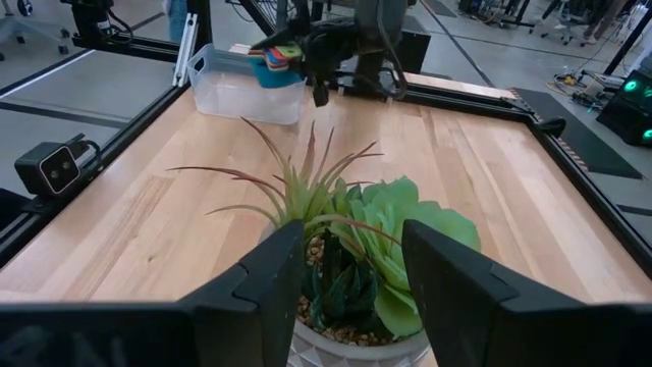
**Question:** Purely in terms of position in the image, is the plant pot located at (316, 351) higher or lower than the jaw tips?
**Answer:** In the image, the plant pot located at (316, 351) appears lower than the jaw tips.

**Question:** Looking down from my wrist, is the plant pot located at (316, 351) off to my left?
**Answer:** yep

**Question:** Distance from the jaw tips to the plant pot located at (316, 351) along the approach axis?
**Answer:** Depth-wise, along the approach, the plant pot located at (316, 351) lies in front of the fingers by 3.4 centimetres.

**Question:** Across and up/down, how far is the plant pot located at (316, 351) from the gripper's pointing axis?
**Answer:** To line the gripper up with the plant pot located at (316, 351) in its own frame, it should move 1.5 centimetres left and 8.6 centimetres down.

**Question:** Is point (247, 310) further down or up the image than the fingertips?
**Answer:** In the image, point (247, 310) appears further down.

